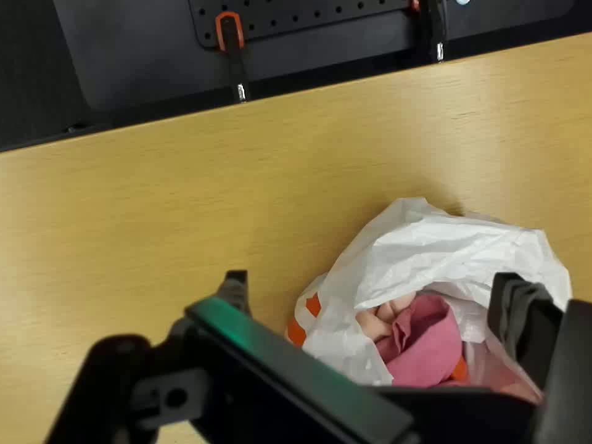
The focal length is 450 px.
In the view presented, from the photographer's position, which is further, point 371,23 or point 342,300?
point 371,23

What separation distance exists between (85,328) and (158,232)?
5.17 inches

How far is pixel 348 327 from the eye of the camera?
0.369 metres

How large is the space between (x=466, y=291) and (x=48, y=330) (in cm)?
41.6

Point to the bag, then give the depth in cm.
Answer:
[443,253], 37.0 cm

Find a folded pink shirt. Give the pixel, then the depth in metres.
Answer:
[427,345], 0.438 metres

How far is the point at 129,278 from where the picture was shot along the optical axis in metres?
0.452

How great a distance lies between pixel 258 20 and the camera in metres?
0.520

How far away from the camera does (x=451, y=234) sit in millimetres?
377

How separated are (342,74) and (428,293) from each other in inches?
11.30

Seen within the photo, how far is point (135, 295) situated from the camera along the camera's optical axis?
1.502 ft

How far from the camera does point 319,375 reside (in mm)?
88

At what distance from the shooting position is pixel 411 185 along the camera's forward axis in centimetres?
45.4

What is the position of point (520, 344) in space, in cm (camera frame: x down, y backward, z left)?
(3.9, -14.4, -7.1)

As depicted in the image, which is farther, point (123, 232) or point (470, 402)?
point (123, 232)

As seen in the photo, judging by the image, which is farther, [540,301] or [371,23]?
[371,23]

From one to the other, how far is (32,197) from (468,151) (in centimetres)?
42.2

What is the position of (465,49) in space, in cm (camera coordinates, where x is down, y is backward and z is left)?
(-21.4, -56.6, -20.9)

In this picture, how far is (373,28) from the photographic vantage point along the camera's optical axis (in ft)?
1.797
